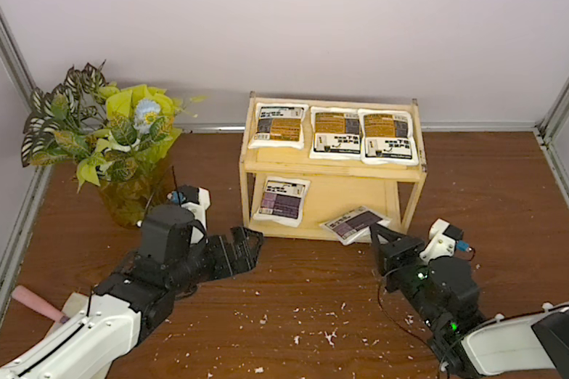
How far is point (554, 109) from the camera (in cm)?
121.6
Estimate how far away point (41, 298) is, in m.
0.947
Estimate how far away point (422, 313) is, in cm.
77.5
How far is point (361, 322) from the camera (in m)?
0.936
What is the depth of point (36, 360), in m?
0.494
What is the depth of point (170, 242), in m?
0.664
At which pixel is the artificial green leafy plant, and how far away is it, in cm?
(83, 120), 102.5 cm
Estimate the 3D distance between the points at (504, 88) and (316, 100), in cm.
46.9
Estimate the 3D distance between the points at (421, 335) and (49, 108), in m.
0.736
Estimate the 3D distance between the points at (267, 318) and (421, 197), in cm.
34.6
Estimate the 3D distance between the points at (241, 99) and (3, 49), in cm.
50.7
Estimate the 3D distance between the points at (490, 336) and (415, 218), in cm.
32.4
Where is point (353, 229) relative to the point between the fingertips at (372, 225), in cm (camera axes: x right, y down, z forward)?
-2.9, 0.8, 2.0
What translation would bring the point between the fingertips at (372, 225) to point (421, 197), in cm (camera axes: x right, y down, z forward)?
8.3, -4.9, -0.3
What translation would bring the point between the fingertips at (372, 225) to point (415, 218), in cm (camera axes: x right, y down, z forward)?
8.6, -0.9, 4.3
